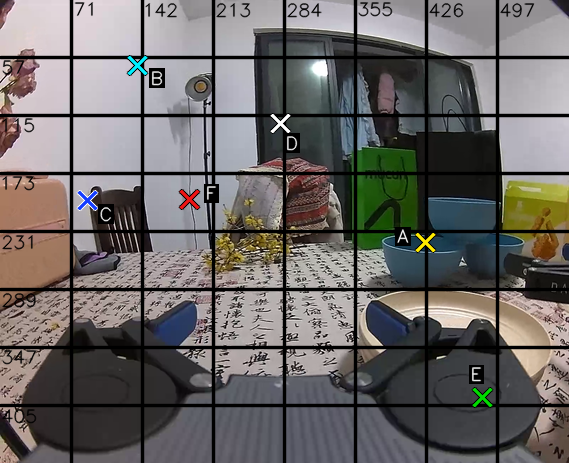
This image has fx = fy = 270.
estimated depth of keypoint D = 2096 mm
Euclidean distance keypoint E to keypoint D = 2281 mm
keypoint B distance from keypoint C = 837 mm
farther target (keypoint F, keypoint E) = Keypoint F
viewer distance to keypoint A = 468 mm
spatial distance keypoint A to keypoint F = 1709 mm
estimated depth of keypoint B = 1057 mm
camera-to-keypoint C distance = 785 mm
